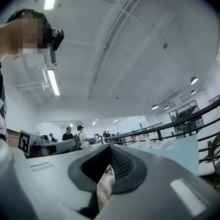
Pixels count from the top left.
> Going by depth from the camera, is the spot at pixel (160, 121) the nearer one relative to the spot at pixel (81, 57)? Return JSON.
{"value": false}
> How do the spot at pixel (84, 117) and the spot at pixel (127, 57) compare, which is closer to the camera? Return JSON.
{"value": "spot at pixel (127, 57)"}
> the depth at the spot at pixel (67, 71)? Use feet. A rough figure will do. Return JSON.
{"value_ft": 7}
> Where along the depth axis is the spot at pixel (126, 68), counting from the camera? Use feet. A rough figure will do. Return JSON.
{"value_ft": 8}
> Distance of the spot at pixel (146, 98) from the lens? Use feet. A rough figure will do. Return JSON.
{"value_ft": 17}
